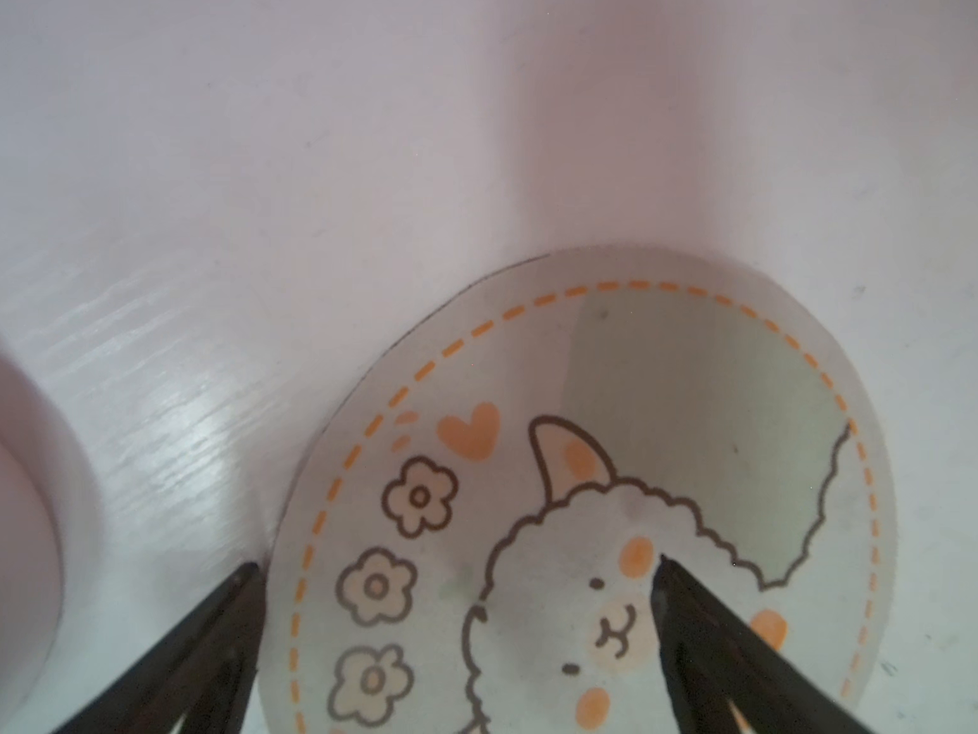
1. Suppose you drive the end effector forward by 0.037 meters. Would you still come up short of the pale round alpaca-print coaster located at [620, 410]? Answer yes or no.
No
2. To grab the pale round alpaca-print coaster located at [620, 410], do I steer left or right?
Right
